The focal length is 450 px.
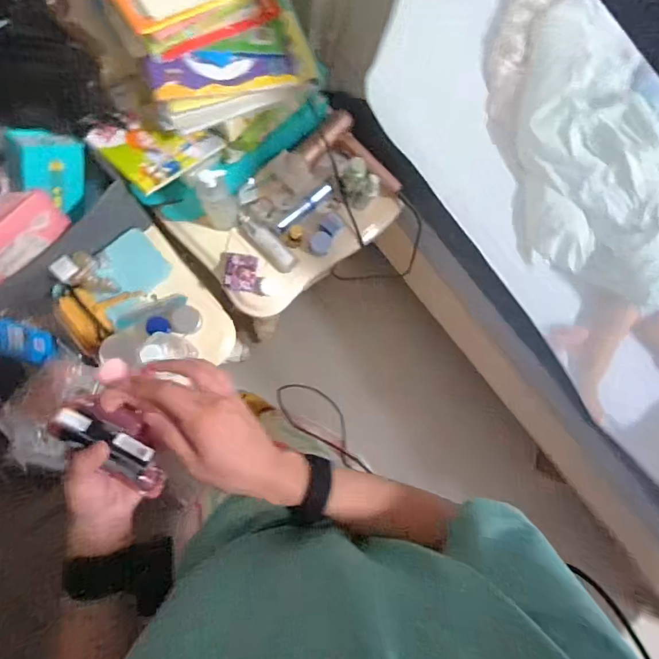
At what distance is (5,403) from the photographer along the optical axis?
681 mm

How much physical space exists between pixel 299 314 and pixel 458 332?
21.03 inches

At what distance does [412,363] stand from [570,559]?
0.767m

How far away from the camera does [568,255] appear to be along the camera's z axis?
36.23 inches

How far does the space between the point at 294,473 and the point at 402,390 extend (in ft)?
3.807

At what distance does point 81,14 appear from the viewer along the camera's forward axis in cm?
67.3

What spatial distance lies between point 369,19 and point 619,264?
2.114 feet

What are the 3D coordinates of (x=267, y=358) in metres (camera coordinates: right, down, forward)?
(-0.217, 0.102, 1.583)

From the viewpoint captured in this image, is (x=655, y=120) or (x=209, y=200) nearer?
(x=209, y=200)

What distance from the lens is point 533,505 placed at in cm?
139.1

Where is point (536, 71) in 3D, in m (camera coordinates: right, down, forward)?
(0.403, -0.502, 0.876)

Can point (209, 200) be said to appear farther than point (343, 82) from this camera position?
No

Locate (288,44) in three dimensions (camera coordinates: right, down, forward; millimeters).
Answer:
(-61, -422, 666)

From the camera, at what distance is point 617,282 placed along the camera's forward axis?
2.931ft

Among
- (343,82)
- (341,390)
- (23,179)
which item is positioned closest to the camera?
(23,179)

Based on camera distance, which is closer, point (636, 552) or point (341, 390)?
point (636, 552)

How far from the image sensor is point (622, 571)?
50.50 inches

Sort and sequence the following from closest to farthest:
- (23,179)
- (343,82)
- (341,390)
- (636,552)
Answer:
1. (23,179)
2. (343,82)
3. (636,552)
4. (341,390)

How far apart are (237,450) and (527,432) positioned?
1.128m

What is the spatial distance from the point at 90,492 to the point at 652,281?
98.3 cm

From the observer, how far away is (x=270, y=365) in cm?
159.3

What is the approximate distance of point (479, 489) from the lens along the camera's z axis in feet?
4.899

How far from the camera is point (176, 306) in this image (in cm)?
82.9
